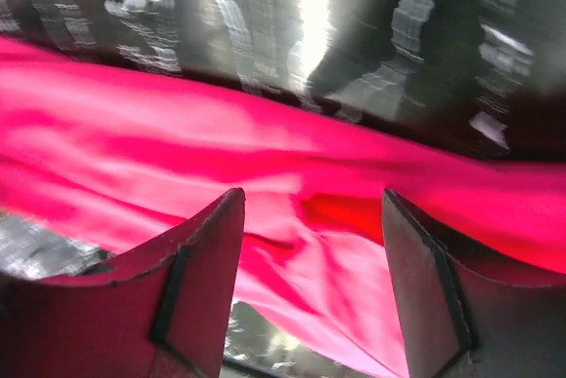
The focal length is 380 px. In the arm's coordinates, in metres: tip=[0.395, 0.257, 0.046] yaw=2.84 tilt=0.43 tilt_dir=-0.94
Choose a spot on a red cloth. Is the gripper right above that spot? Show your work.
Red cloth: at (113, 154)
Where the gripper would land: (328, 165)
Offset right in the image ≈ -0.127 m
Offset up in the image ≈ -0.024 m (measured parallel to the ground, though from here the point appears above the landing spot)
Image right, in the arm's axes = (cos(yaw), sin(yaw)) = (cos(2.84), sin(2.84)) = (-0.955, 0.297)
Image up, in the arm's axes = (-sin(yaw), cos(yaw)) = (-0.297, -0.955)
Move = offset right · image right + offset up · image up = -0.127 · (-0.955, 0.297) + (-0.024) · (-0.297, -0.955) = (0.128, -0.015) m
New position = tip + move = (0.395, 0.257) + (0.128, -0.015) = (0.523, 0.242) m
Distance to move = √(0.128² + (-0.015)²) = 0.129 m
Lined up (within 0.02 m)? 0.129 ≥ 0.02, so no
